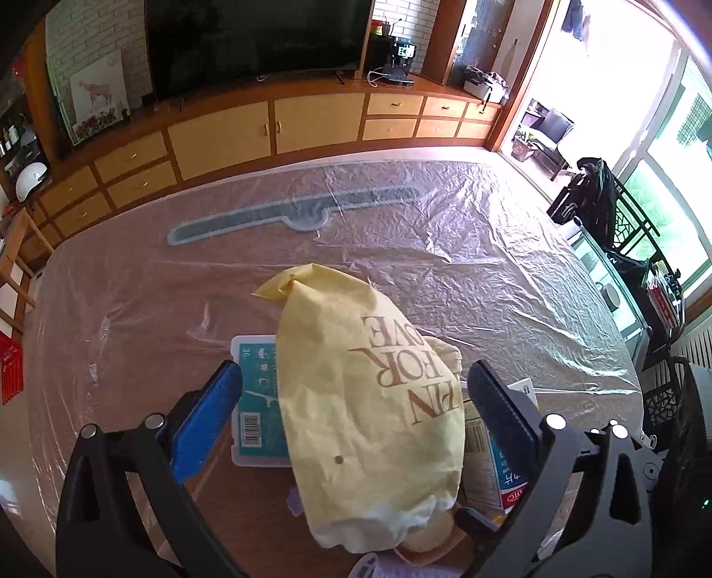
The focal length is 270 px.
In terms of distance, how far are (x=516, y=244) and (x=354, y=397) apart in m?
0.278

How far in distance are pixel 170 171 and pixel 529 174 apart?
9.504ft

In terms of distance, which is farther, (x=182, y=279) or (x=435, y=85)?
(x=435, y=85)

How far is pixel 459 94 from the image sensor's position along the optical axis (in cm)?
161.1

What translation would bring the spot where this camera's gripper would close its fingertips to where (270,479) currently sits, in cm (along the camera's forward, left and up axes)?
(0.3, 5.1, -8.2)

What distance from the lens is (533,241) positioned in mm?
285

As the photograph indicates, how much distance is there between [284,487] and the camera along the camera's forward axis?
13.2 cm

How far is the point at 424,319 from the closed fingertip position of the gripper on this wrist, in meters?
0.095

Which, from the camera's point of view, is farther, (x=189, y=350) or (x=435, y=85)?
(x=435, y=85)

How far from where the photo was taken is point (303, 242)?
0.753ft

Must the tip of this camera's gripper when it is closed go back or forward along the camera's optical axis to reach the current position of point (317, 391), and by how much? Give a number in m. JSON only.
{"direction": "back", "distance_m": 0.037}

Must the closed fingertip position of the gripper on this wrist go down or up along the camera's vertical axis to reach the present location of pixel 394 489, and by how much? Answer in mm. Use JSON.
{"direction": "down", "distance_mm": 39}

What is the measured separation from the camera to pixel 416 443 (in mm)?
89

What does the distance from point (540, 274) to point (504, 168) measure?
237.1 centimetres

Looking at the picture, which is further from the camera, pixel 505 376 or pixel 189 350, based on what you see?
pixel 505 376

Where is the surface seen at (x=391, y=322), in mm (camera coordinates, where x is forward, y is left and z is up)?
(115, -16, -14)

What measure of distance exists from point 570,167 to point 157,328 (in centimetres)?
321.0

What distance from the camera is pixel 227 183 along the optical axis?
0.260 m

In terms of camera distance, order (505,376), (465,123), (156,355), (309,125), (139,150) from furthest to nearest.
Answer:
(465,123) > (309,125) > (139,150) > (505,376) > (156,355)

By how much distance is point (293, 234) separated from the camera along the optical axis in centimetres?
23.3

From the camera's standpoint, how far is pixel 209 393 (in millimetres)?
82

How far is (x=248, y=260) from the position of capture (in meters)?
0.213

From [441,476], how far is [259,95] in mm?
1595

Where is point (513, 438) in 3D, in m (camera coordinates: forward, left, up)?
(0.066, -0.050, -0.046)

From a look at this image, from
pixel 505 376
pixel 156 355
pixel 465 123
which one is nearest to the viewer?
pixel 156 355

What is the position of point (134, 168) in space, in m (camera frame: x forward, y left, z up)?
(1.013, 1.194, 0.662)

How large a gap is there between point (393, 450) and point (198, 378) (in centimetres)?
14.1
